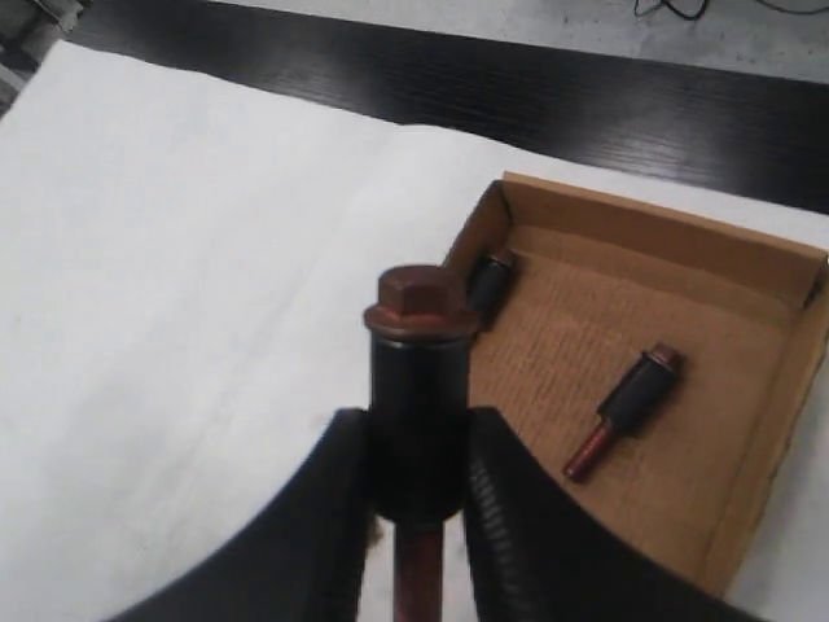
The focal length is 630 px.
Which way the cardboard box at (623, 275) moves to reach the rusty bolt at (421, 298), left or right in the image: left.
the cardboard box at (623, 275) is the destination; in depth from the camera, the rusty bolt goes farther
